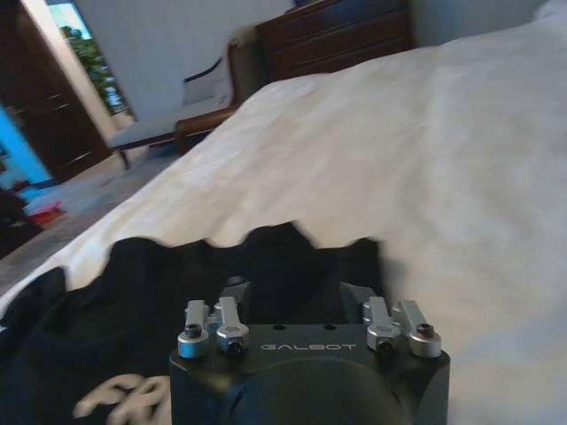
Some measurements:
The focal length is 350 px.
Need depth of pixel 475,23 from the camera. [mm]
Its depth is about 2672 millimetres.
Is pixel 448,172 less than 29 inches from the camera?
Yes
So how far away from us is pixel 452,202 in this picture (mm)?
Roughly 390 millimetres from the viewpoint.
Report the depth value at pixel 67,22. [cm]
That's 419.4 centimetres.
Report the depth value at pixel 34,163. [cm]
408.0 centimetres from the camera.
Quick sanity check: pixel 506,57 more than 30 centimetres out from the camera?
Yes
